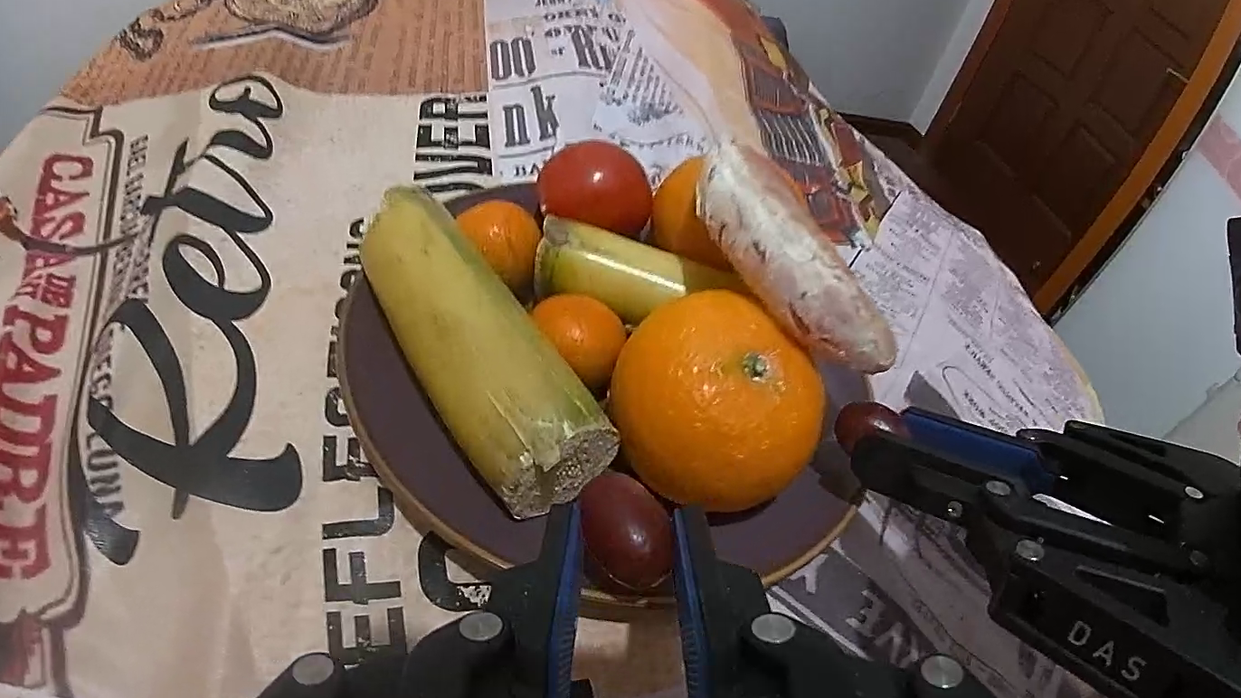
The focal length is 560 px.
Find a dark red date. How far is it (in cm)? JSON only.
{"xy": [626, 542], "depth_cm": 11.7}
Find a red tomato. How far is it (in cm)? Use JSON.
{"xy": [594, 187], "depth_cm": 20.5}
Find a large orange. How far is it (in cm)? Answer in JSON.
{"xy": [716, 400], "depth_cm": 13.9}
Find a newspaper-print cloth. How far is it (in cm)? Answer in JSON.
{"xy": [178, 305], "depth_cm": 16.5}
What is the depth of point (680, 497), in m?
0.150
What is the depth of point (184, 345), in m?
0.158
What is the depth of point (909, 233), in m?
0.309
